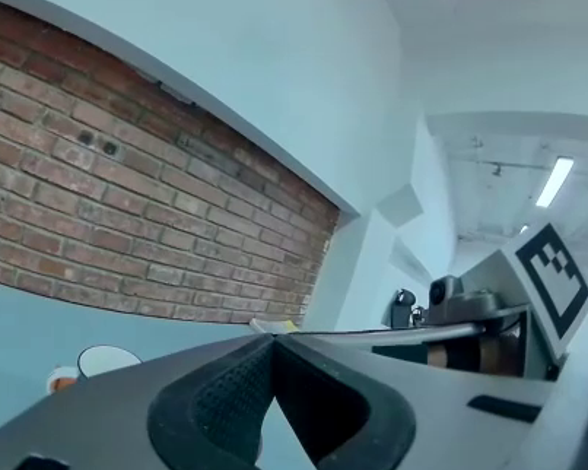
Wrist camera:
Tell which is farther away: point x=129, y=146 or point x=356, y=156. Point x=356, y=156.
Tell which is farther away: point x=200, y=297 or point x=78, y=292. Point x=200, y=297.
Tell which is farther away: point x=342, y=302 or point x=451, y=194. Point x=451, y=194.
From this vantage point, how far off is point x=196, y=184? In millimetres, please. 624 mm.
